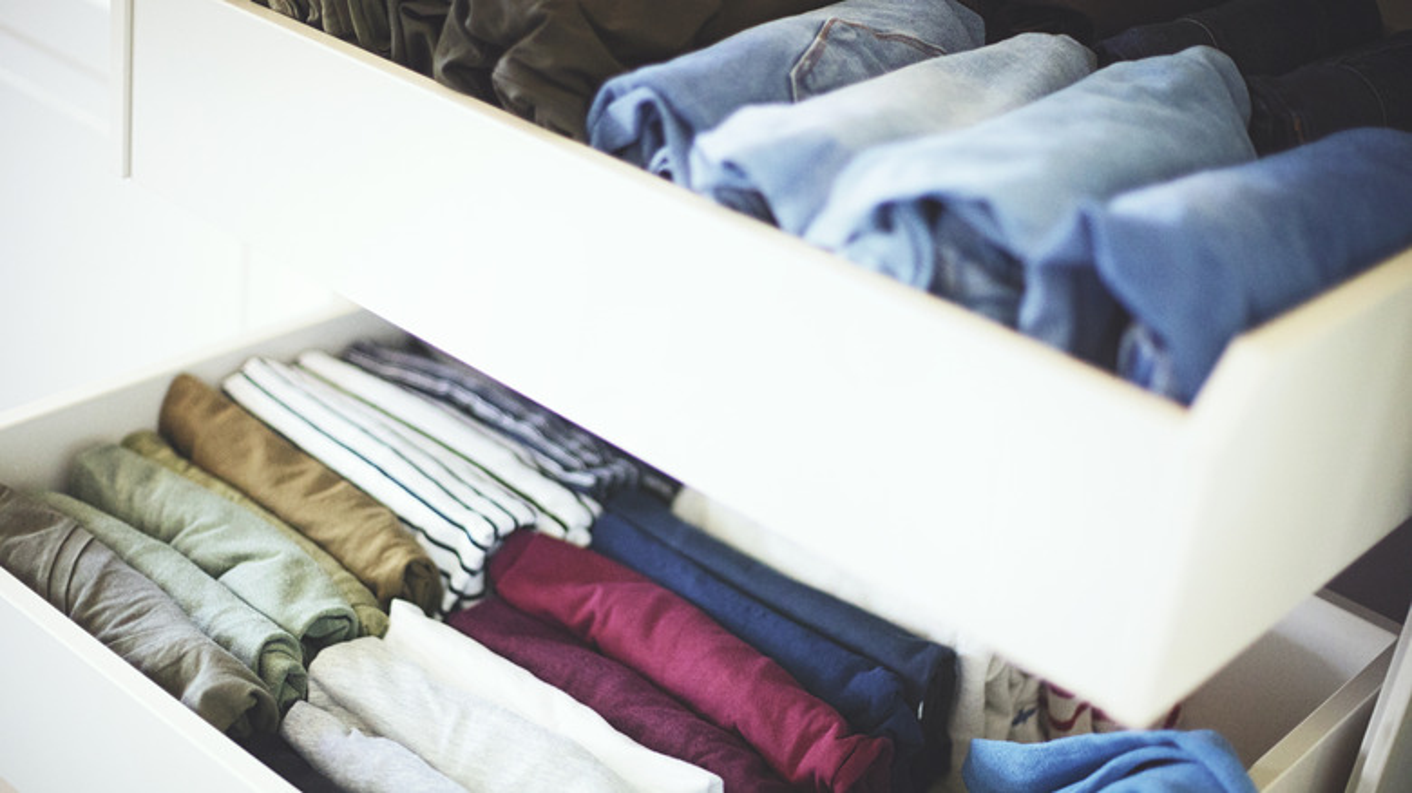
d(the khaki garment at pixel (299, 491), the striped shirt at pixel (505, 417)):
145 millimetres
the khaki garment at pixel (299, 491) distance from viewpoint:
1265 millimetres
the striped shirt at pixel (505, 417) depth value:
1338 millimetres
greater camera distance (pixel (339, 0), pixel (1316, 661)):
Pixel (1316, 661)
direct distance pixel (1316, 661)–pixel (339, 0):
657 millimetres
pixel (1278, 31) range from camera:
1099 millimetres
camera range to pixel (29, 668):
1121 millimetres
pixel (1278, 31) → pixel (29, 668) length:
741 millimetres
